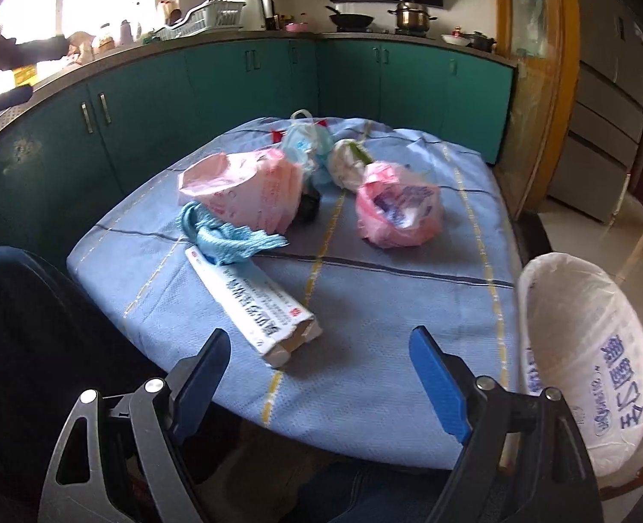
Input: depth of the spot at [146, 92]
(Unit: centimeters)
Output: 50.4 centimeters
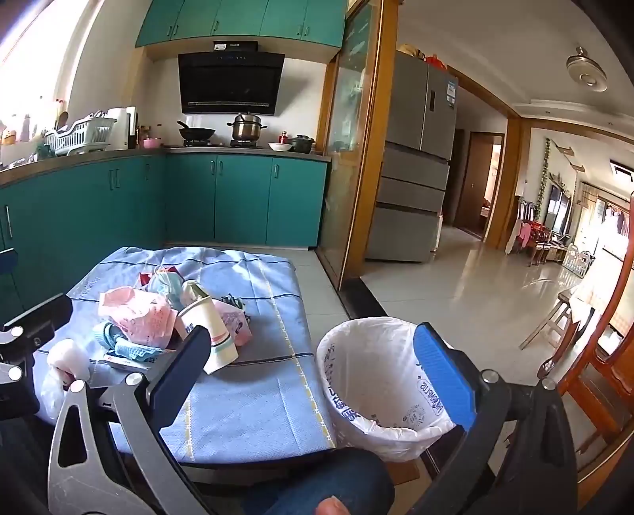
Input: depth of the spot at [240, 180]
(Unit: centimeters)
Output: 169.9 centimeters
